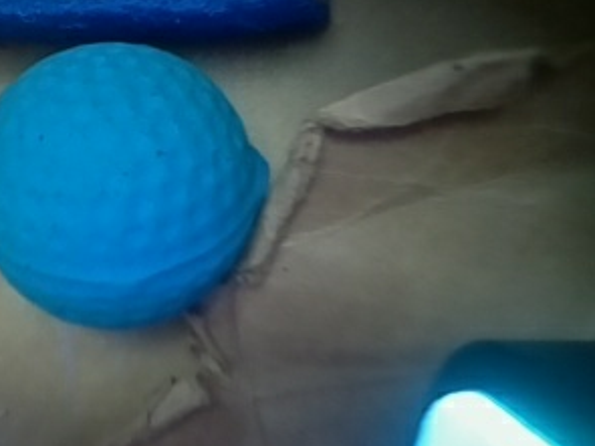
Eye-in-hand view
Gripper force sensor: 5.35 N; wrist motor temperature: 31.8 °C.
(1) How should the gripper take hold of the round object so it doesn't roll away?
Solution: Grip both sides evenly and gently.
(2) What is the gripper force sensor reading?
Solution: The gripper force sensor reads 5.35 N.
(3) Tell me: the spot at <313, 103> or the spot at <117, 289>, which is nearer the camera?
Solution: the spot at <117, 289>
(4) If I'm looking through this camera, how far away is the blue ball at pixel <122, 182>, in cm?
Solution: 7.8 centimetres
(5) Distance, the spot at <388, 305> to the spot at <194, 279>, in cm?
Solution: 3.8 centimetres
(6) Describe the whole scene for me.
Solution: A bright blue, dimpled ball rests on a tan, brownish surface that is torn and creased. Part of a darker blue object shows along the top edge, and a dark object with a bright, glowing cyan-white area is in the bottom right corner.
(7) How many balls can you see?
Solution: There is one ball in view.
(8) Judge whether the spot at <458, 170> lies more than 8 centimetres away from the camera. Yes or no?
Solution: yes
